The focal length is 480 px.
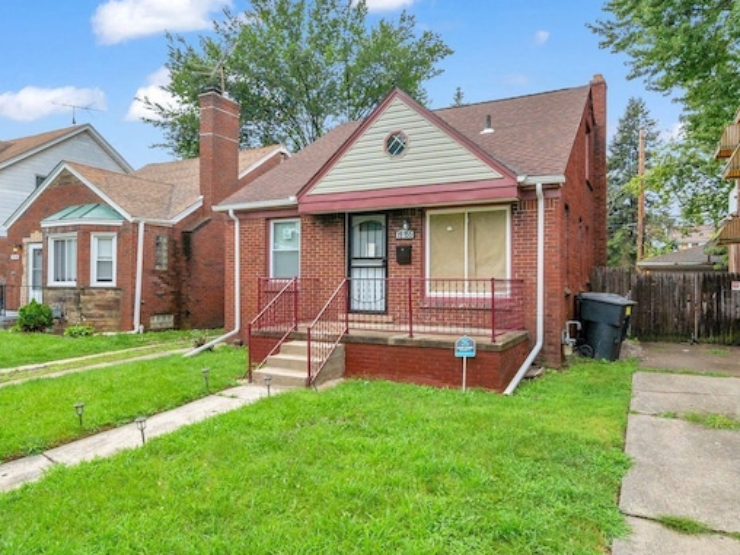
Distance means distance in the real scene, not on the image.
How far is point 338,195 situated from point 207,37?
25.7 m

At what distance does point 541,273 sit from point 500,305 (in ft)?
2.87

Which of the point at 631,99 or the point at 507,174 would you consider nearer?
the point at 507,174

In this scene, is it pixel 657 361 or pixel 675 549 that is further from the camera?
pixel 657 361

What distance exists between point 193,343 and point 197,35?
24445mm

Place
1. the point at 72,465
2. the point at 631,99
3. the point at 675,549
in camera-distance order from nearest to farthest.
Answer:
the point at 675,549 → the point at 72,465 → the point at 631,99

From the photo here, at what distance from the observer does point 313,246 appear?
10.2 m

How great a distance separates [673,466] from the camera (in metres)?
3.93

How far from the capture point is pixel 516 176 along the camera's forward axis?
7675 millimetres

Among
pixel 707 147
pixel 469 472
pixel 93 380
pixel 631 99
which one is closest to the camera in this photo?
pixel 469 472

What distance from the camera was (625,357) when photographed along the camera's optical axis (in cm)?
926

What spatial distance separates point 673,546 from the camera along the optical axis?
109 inches

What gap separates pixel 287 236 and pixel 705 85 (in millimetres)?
14540

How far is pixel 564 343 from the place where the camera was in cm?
836

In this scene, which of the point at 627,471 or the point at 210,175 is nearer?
the point at 627,471

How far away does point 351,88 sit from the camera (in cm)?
2876

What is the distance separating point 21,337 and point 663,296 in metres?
16.4

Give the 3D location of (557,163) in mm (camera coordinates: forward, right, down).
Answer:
(7909, 3159, -1912)

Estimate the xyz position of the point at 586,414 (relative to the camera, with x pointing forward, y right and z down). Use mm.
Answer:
(5327, 2481, 1570)

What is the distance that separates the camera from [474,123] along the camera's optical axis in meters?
11.1

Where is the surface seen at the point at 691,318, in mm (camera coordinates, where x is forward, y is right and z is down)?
(11643, 8113, 1032)

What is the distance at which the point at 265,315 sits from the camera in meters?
9.18

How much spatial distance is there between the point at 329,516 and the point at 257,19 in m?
32.0
